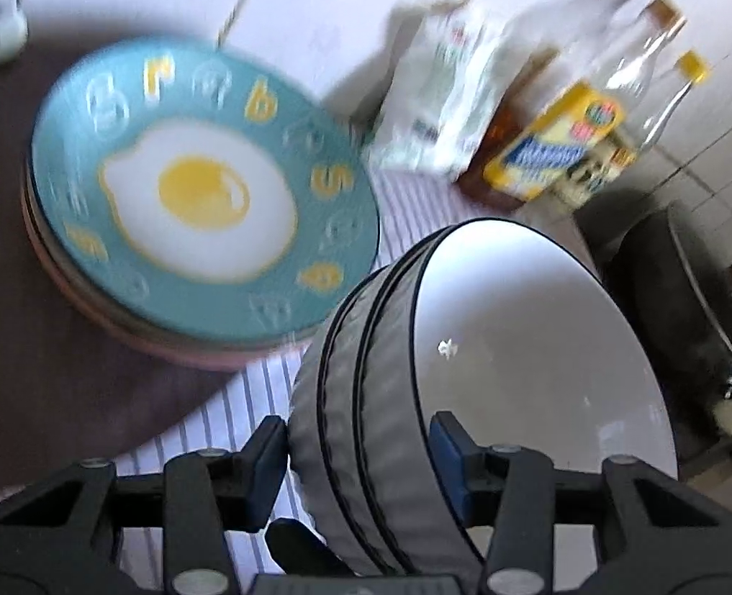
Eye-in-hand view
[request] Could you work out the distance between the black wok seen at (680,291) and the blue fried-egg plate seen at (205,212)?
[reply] 50.0 cm.
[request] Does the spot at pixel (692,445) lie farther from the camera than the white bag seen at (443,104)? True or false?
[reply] True.
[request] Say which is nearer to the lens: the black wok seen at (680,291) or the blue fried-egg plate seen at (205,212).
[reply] The blue fried-egg plate.
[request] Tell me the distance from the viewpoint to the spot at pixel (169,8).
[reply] 30.7 cm.
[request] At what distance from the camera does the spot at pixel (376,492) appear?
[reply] 11.7 cm.
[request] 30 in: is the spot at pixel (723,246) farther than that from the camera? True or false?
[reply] True.
